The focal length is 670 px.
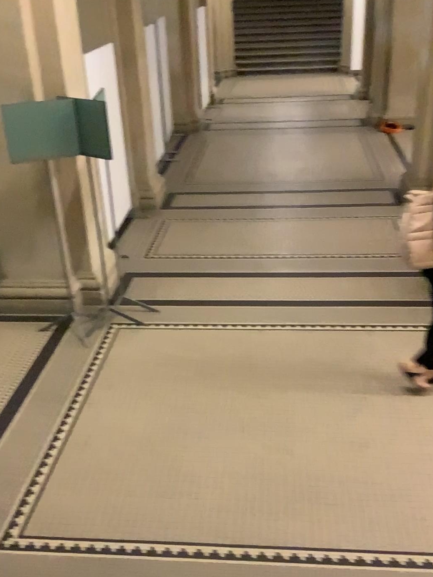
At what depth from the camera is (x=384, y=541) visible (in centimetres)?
328

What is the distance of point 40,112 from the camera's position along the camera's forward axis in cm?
482

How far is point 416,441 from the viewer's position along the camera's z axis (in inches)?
157

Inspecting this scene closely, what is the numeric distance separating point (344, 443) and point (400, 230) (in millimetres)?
1349

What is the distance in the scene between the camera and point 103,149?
16.1 feet

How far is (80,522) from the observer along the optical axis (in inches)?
138

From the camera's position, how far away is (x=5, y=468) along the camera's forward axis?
3917mm

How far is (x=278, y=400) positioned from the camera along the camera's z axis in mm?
4460

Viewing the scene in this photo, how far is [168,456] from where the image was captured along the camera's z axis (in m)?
3.98

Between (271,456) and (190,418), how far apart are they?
0.65 m

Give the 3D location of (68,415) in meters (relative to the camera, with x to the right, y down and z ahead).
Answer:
(-0.97, 0.84, 4.38)

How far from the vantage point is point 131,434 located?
4.19 m

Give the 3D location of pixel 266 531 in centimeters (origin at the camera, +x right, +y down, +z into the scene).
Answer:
(25, 124, 339)

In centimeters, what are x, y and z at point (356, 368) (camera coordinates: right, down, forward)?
(100, 57, 474)
